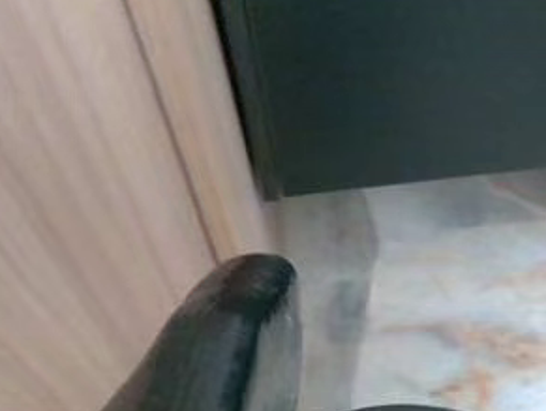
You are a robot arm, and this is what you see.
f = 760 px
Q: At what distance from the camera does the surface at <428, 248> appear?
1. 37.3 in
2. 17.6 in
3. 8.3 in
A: 1.
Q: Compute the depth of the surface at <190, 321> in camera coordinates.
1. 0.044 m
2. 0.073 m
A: 2.
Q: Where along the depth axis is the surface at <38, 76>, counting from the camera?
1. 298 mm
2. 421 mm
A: 2.
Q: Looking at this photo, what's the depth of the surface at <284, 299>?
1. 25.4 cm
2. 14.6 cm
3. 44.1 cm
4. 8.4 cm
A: 4.
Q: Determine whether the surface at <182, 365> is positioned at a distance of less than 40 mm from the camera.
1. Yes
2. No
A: 2.
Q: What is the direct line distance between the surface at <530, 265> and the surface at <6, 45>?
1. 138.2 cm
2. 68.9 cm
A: 2.
